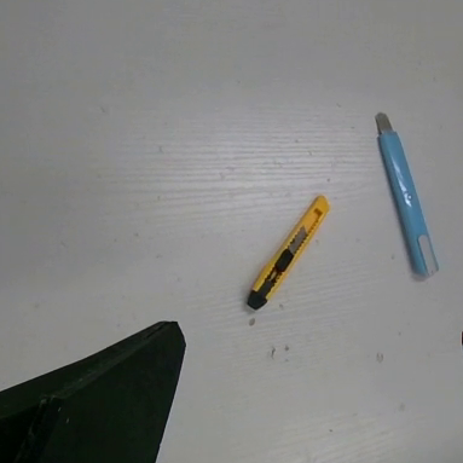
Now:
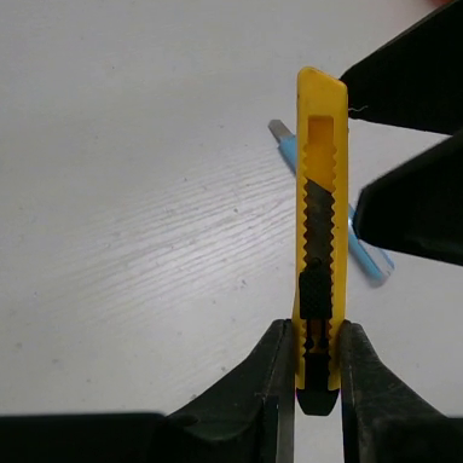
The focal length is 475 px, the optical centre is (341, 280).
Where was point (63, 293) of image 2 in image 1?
[179, 203]
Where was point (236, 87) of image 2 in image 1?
[360, 74]
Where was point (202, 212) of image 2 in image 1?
[302, 172]
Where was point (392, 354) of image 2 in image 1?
[412, 339]
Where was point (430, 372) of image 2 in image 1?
[437, 364]
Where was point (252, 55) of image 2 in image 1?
[381, 49]
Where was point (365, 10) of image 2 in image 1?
out of view
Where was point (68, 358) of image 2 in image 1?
[169, 257]
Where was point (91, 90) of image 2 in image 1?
[245, 39]
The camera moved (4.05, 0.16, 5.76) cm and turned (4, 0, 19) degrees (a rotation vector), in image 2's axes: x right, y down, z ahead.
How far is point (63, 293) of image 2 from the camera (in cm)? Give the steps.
Same point in image 1: (179, 203)
Lens distortion: small
Corrected for the turn = (179, 203) rotated by (-4, 0, -19) degrees = (169, 293)
Parallax in x = 169 - 63 = 106 px
Pixels from centre = 169 - 341 = -172 px
Depth = (focal length * move right - pixels from centre * move ahead) / parallax = (475 * 4.05 - (-172) * 5.76) / 106 = (1923.75 - (-990.72)) / 106 = 2914.47 / 106 = 27.5 cm
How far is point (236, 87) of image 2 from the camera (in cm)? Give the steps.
Same point in image 1: (360, 74)
Lens distortion: small
Corrected for the turn = (360, 74) rotated by (-4, 0, -19) degrees = (299, 117)
Parallax in x = 299 - 236 = 63 px
Pixels from centre = 299 - 341 = -42 px
Depth = (focal length * move right - pixels from centre * move ahead) / parallax = (475 * 4.05 - (-42) * 5.76) / 63 = (1923.75 - (-241.92)) / 63 = 2165.67 / 63 = 34.4 cm
